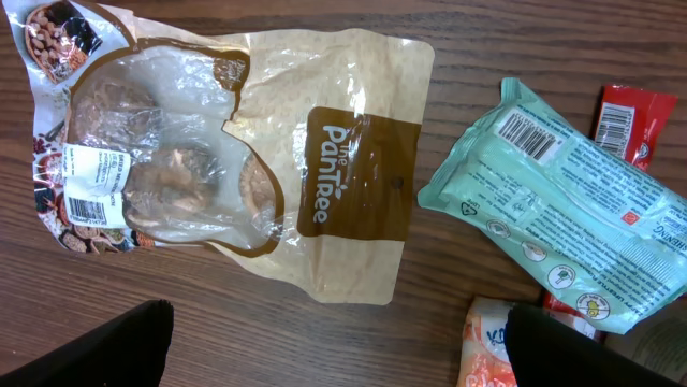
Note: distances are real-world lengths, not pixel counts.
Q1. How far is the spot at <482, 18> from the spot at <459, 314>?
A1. 170 mm

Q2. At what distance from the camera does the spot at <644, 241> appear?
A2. 157 mm

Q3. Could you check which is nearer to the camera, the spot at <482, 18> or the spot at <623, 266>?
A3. The spot at <623, 266>

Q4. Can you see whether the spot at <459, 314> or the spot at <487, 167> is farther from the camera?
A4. The spot at <459, 314>

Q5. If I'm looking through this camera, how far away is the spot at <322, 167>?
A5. 185 mm

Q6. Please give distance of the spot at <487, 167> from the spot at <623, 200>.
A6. 60 mm

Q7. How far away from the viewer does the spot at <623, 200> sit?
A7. 159 mm

